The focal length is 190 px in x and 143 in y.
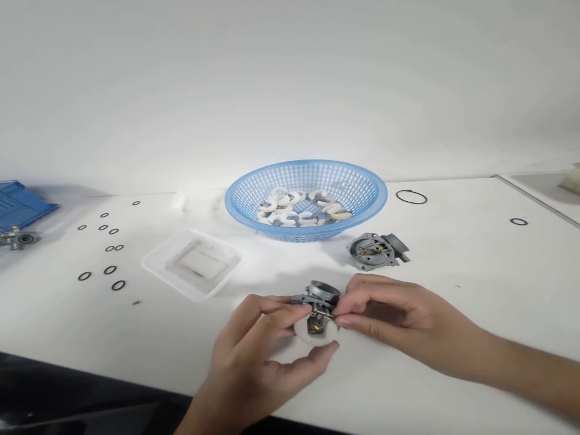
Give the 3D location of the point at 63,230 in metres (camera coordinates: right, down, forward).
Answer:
(-0.645, 0.049, 0.449)

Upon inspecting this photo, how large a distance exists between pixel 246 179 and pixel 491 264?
45.9 cm

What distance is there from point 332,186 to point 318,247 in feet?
0.663

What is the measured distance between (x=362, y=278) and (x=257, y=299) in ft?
0.411

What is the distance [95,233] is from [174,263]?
0.309m

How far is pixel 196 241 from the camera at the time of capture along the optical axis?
1.246ft

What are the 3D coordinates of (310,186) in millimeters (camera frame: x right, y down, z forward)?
(46, -101, 483)

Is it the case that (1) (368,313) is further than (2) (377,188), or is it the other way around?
(2) (377,188)

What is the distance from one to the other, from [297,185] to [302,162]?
0.235ft

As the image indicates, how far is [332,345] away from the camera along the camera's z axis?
199 mm

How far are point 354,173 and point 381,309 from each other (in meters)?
0.303

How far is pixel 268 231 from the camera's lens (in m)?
0.286

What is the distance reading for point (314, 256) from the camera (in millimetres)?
338

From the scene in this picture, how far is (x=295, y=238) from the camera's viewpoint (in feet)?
1.076

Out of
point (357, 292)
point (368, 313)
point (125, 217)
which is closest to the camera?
point (357, 292)

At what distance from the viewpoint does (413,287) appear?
0.215 metres

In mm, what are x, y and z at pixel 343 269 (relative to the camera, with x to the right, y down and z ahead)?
(82, 108, 319)

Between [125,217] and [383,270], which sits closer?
[383,270]

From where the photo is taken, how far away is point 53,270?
0.341 m

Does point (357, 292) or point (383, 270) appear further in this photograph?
point (383, 270)

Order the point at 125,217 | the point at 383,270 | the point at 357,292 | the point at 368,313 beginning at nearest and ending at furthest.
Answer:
the point at 357,292
the point at 368,313
the point at 383,270
the point at 125,217

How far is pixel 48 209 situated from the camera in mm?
521

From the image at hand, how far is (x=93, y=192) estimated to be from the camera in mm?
627
